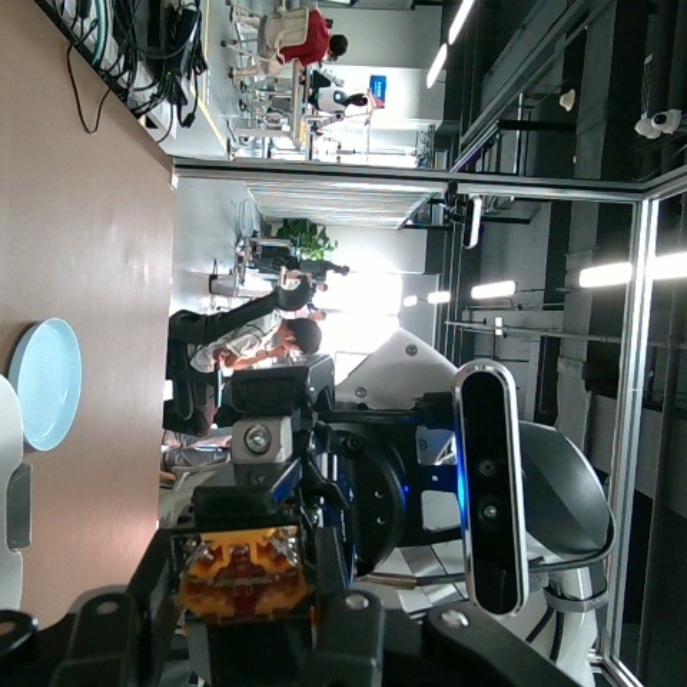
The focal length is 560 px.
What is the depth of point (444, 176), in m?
1.276
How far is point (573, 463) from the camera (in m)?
0.364
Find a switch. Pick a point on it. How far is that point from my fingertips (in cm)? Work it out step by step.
Where the fingertips would meet: at (247, 559), depth ≈ 16.4 cm
Switch: at (244, 573), depth ≈ 15.4 cm
Forward = object depth − fingertip depth = 15.4 − 16.4 = -1.0 cm
Right of the fingertips ≈ 0.0 cm
Down from the fingertips ≈ 0.0 cm
Total distance = √(forward² + right² + down²) = √((-1.0)² + 0.0² + 0.0²) = 1.0 cm
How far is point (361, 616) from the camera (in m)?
0.111
